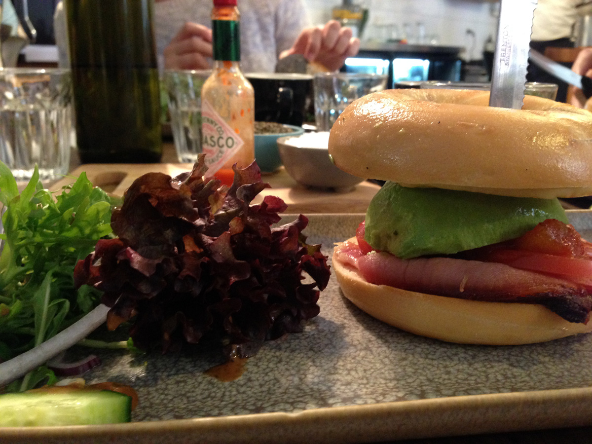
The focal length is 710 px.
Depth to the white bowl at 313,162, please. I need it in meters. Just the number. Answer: 0.496
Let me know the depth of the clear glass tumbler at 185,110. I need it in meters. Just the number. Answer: 0.563
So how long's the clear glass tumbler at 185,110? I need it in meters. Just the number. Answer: 0.072
